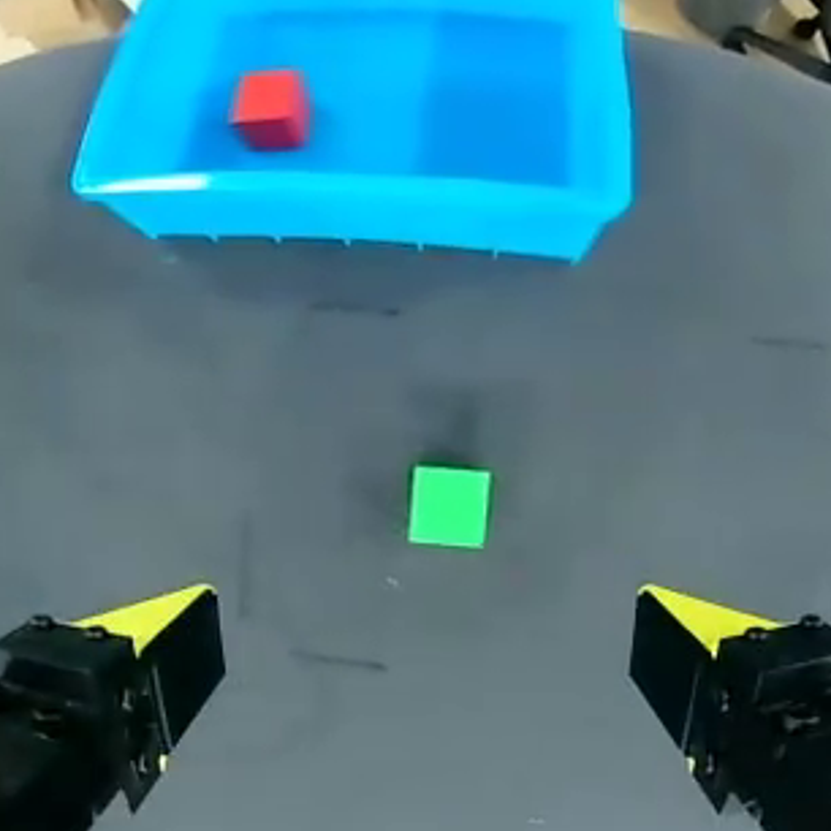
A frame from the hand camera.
Suppose a haze effect is added that grows stronger toward the bottom of the picture; which of the green cube at <449, 495> or the red cube at <270, 112> looks hazier?
the green cube

Compared with the red cube at <270, 112>, which side edge of the frame is the green cube at <449, 495> farther from, right or left?
left

In the camera's image, would moving the green cube at <449, 495> straight to the left head it toward the red cube at <270, 112>?
yes

